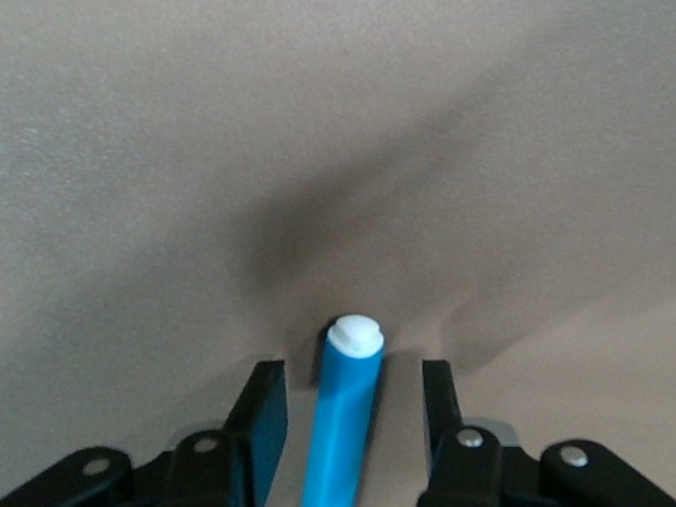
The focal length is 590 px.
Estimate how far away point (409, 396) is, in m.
0.17
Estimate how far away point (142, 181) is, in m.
0.15
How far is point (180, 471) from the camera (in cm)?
10.7
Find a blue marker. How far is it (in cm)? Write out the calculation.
Position in the image: (355, 341)
Edges: (314, 424), (366, 433)
Size in the image = sqrt((366 - 314)^2 + (433 - 424)^2) = 53 px
Physical size ≈ 1.5 cm
Distance = focal length * physical size / size in the image = 590 * 1.5 / 53 = 16.7 cm
